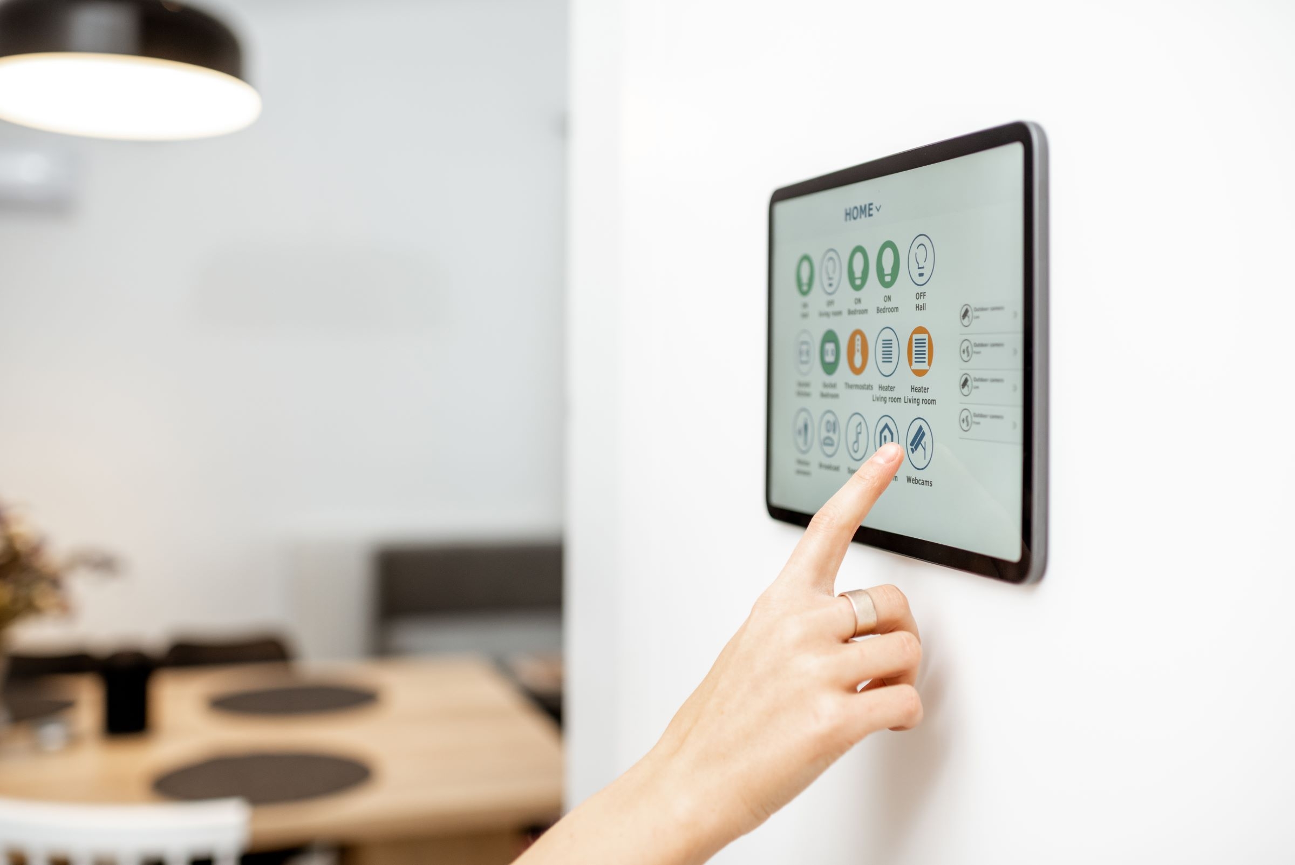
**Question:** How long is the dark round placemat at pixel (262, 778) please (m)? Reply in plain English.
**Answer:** The overall length of the dark round placemat at pixel (262, 778) works out to 0.37 meters.

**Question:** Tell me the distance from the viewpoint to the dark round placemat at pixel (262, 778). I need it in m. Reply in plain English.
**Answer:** Looking through the camera, the dark round placemat at pixel (262, 778) is about 2.51 meters away.

